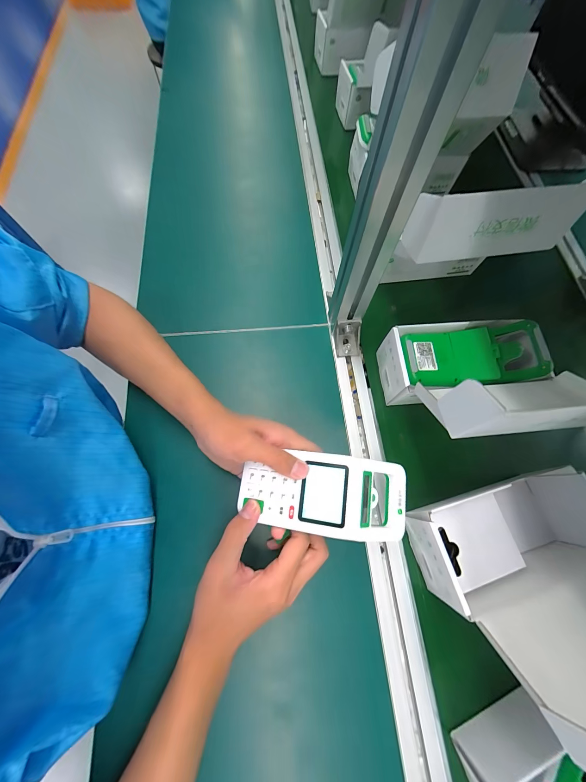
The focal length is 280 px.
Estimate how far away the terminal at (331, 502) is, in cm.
27.8
